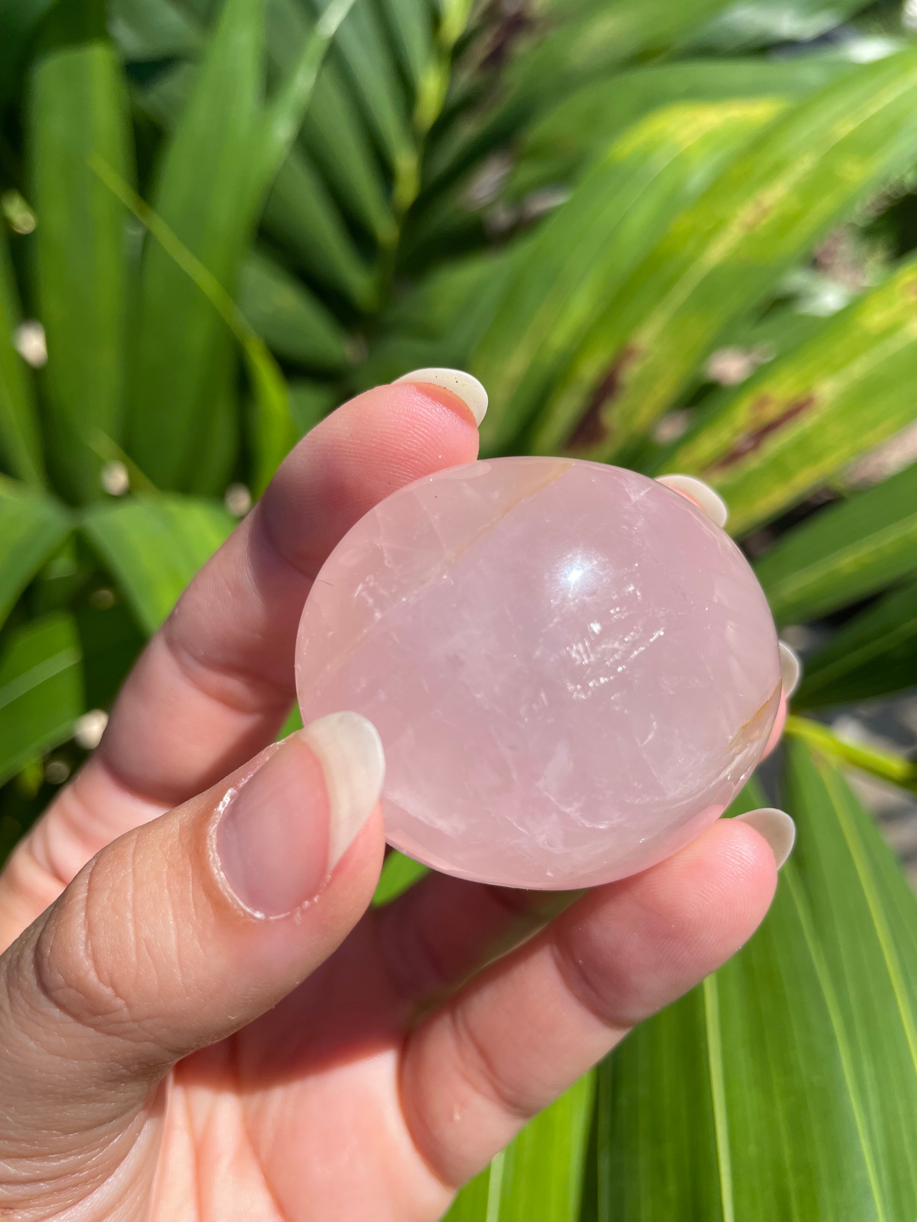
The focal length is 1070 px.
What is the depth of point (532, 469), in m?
0.115
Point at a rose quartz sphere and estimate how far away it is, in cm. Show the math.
Position in the image: (545, 667)
Edges: (314, 590), (766, 741)
Size in pixels = √((766 − 314)² + (741 − 590)²) = 477 px
True size ≈ 4.7 cm
Distance = focal length × true size / size in pixels = 1070 × 4.7 / 477 = 10.5 cm
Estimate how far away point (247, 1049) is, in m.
0.143
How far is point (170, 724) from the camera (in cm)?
14.3
